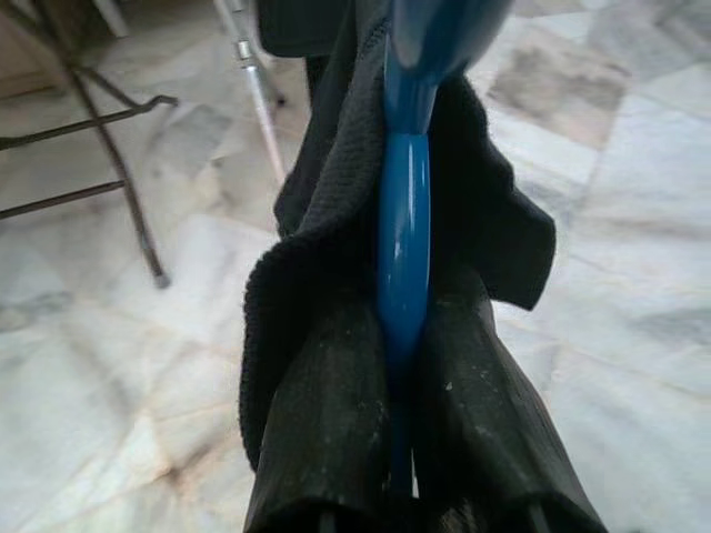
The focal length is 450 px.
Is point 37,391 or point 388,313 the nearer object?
point 388,313

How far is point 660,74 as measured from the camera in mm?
1049

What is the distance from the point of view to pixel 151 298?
93.5 centimetres

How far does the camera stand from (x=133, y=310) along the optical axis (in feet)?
3.042

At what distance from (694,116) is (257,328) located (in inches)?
48.97

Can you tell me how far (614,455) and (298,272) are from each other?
0.785 metres

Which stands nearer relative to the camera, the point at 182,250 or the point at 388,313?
the point at 388,313

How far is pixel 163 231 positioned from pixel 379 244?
1.054m

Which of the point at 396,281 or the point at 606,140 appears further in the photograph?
the point at 606,140

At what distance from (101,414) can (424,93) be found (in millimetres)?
955

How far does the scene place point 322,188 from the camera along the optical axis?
0.270ft

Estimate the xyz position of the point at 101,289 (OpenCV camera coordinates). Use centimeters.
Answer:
(-55.6, 4.3, 96.6)

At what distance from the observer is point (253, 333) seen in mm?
73

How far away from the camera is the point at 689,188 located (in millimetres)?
898

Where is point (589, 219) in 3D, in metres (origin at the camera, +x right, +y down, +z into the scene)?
(0.477, -0.103, 0.893)

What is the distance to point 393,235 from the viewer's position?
2.89 inches

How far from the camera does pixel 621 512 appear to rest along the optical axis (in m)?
0.640

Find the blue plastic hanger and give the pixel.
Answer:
(403, 254)
